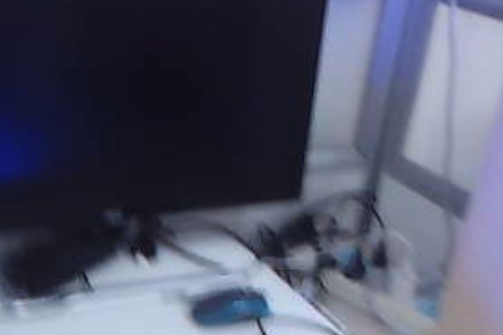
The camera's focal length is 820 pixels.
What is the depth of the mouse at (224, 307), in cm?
99.3
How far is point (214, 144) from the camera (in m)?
1.03
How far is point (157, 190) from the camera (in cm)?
103.3
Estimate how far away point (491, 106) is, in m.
1.08
